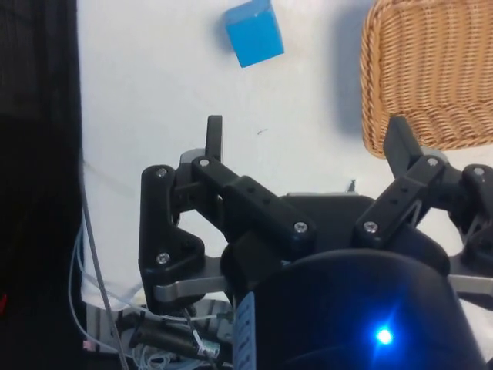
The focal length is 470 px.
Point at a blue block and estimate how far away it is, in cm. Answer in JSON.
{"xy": [252, 27], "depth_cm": 48.2}
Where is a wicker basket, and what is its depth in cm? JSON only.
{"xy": [427, 59], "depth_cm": 54.2}
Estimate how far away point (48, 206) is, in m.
1.321
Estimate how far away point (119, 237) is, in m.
0.740
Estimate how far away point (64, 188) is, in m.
1.374
